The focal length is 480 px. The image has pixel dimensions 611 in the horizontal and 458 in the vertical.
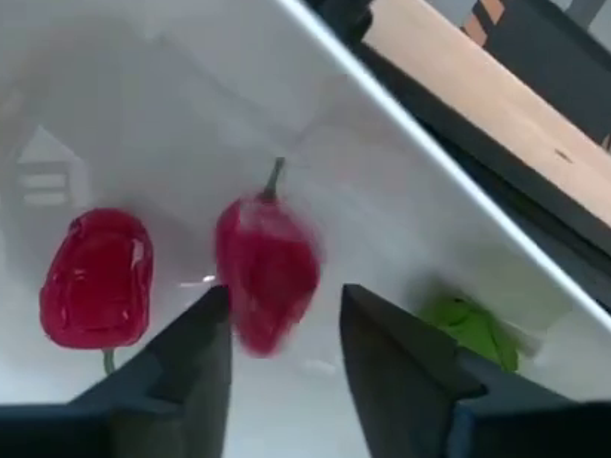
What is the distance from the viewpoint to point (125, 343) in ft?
0.369

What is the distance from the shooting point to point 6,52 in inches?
4.18

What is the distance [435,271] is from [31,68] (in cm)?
12.3

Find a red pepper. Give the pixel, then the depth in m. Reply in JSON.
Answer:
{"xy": [269, 273], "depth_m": 0.115}

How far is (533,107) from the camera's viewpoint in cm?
15.2

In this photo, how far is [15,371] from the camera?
4.99 inches

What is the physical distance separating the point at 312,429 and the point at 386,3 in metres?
0.131

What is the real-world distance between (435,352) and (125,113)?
0.291 feet

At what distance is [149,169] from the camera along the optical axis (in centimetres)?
12.1

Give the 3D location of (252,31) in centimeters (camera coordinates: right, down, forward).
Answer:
(-1.3, -4.7, 11.3)

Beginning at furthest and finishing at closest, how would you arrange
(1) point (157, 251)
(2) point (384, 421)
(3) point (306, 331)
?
(3) point (306, 331), (1) point (157, 251), (2) point (384, 421)

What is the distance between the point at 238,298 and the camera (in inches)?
4.58

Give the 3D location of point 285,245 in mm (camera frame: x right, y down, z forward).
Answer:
(-5, 4, 117)

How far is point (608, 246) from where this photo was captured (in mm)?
159

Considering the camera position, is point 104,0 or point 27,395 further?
point 27,395

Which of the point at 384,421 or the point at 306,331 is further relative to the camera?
the point at 306,331

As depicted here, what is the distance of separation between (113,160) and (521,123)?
11.9 centimetres

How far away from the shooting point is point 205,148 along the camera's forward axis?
12.3cm
